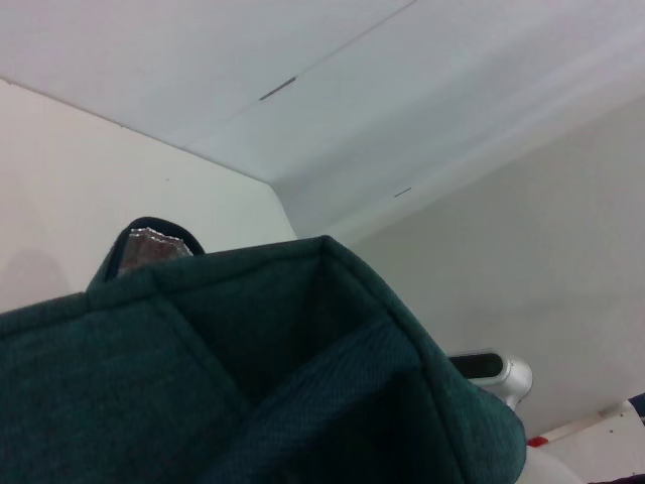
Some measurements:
Judge whether point (x=186, y=57) lies more than 0.29m away from the camera.
yep

Depth check: which is nearer the camera, point (x=348, y=123) or point (x=610, y=191)?
point (x=348, y=123)

How far does point (x=484, y=259) lie from the point of view of this shot? (in m)
1.392m

